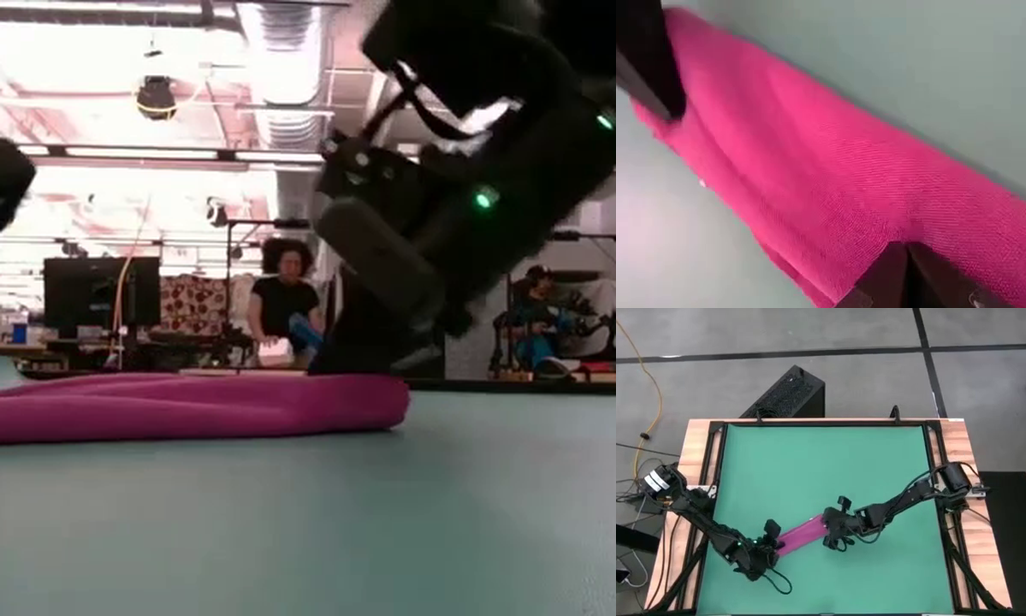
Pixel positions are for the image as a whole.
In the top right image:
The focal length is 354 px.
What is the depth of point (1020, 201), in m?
0.095
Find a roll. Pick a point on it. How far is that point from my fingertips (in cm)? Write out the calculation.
Where the fingertips would meet: pixel (907, 262), depth ≈ 11.0 cm
Roll: pixel (882, 235), depth ≈ 11.0 cm
Forward = object depth − fingertip depth = 11.0 − 11.0 = 0.0 cm
Right of the fingertips ≈ -0.8 cm
Down from the fingertips ≈ -0.8 cm
Straight-line distance = √(forward² + right² + down²) = √(0.0² + (-0.8)² + (-0.8)²) = 1.1 cm
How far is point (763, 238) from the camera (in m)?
0.131
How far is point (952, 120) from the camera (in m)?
0.105
